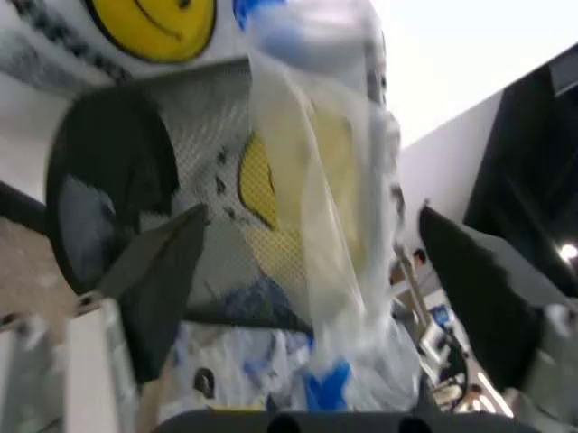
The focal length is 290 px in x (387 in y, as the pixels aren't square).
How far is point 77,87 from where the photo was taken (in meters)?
0.293

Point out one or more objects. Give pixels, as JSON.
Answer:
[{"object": "bag", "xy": [315, 226]}]

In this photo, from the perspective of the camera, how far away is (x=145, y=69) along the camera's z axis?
336mm

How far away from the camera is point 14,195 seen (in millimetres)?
444

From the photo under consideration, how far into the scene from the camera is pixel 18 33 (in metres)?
0.235

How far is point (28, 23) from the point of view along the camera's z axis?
0.234m

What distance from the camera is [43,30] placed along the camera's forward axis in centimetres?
24.3
